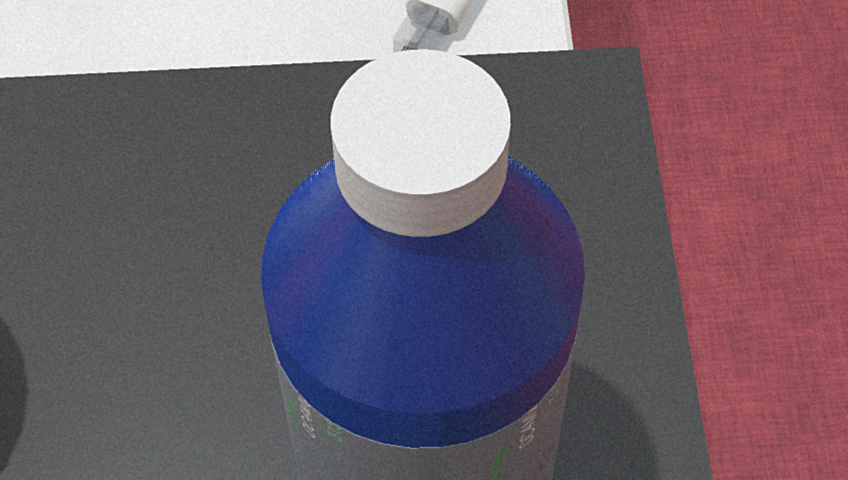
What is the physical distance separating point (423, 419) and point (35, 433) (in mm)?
155

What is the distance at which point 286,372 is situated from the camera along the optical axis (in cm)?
28.9

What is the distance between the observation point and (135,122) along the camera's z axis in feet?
1.445

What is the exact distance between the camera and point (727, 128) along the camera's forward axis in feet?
3.898

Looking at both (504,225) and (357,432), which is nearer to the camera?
(504,225)

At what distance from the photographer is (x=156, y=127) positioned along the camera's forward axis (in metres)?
0.439

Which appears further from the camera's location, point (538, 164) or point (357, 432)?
point (538, 164)

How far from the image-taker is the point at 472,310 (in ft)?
0.858

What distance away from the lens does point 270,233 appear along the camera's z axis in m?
0.289

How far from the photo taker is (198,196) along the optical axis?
0.426 m

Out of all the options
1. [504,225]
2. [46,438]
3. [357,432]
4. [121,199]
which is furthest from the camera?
[121,199]

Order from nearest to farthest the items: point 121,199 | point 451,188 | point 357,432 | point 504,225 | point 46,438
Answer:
point 451,188 → point 504,225 → point 357,432 → point 46,438 → point 121,199

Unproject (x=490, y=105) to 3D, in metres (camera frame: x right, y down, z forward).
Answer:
(0.011, -0.023, 0.247)

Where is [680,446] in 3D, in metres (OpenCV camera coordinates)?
(0.067, 0.054, 0.383)

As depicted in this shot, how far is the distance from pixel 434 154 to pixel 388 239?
20 mm

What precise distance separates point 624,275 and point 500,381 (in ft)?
0.485

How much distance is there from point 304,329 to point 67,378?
14.5 centimetres

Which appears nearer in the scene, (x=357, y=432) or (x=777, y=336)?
(x=357, y=432)

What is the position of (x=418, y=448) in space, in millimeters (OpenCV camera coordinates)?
(-1, 40, 283)

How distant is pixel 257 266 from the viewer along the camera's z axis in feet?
1.356

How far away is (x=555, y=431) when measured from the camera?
1.045ft

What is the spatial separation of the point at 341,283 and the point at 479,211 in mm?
30
